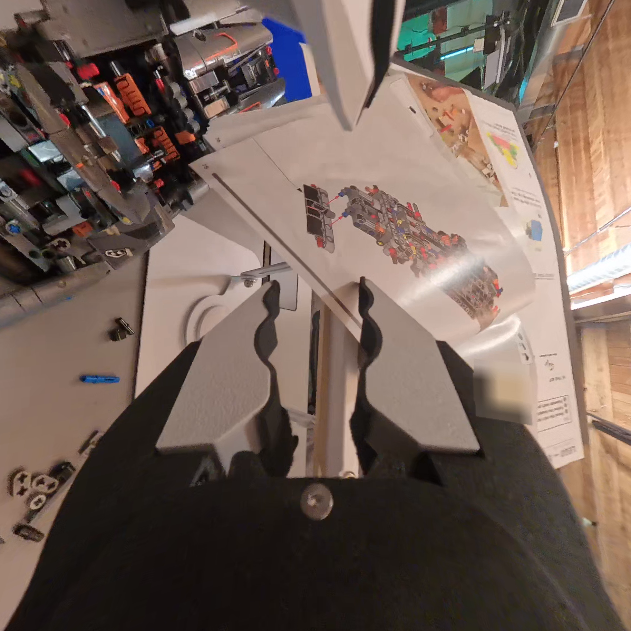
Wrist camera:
Input: What is the depth value of the spot at (321, 244) in metres? Number only.
Output: 0.16
Input: In this image, which is closer: the spot at (318, 135) or the spot at (595, 199)?
Output: spot at (318, 135)
Input: What depth would a depth sensor at the camera report for the spot at (481, 27) in metres? Number only.
Output: 1.55
Input: Is the camera closer to the spot at (104, 210) than to the spot at (491, 52)?
Output: Yes.
Input: Find the depth of the spot at (398, 530). Report lengths in metres. Number only.
Output: 0.05
Input: Tell me how far it is between the spot at (481, 27) and the spot at (104, 210). Report lengths in metres. Number only.
Output: 2.37
Input: Straight-line distance, the spot at (491, 52) to the spot at (318, 135) in metres? Number only.
Output: 2.29
